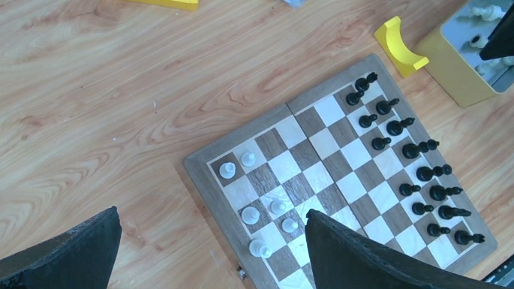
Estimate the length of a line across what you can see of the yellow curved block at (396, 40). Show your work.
Physical size ≈ 7.5 cm
Edge pixels: (384, 23), (417, 70)
Size in pixels = √((417 − 384)² + (70 − 23)²) = 57 px
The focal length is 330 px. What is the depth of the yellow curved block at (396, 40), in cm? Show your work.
Depth = focal length × physical size / size in pixels = 330 × 7.5 / 57 = 43.4 cm
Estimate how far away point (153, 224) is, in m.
0.379
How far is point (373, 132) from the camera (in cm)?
39.9
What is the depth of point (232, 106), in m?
0.410
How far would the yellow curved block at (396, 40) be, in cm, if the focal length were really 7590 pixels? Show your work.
Depth = focal length × physical size / size in pixels = 7590 × 7.5 / 57 = 998.7 cm
